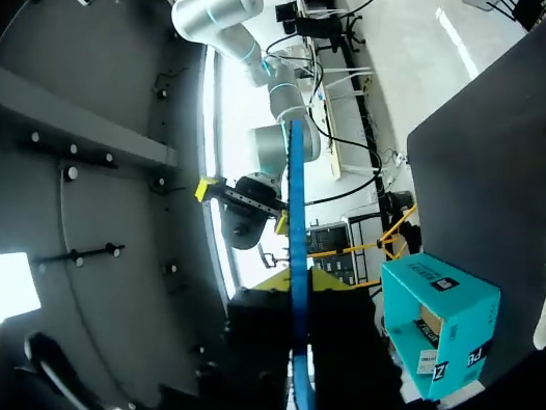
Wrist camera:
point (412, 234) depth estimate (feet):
7
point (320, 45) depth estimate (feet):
9
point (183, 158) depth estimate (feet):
10
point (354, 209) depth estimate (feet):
10
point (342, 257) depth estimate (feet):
9
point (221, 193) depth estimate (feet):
1
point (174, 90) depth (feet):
10
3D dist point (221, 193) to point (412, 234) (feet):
8
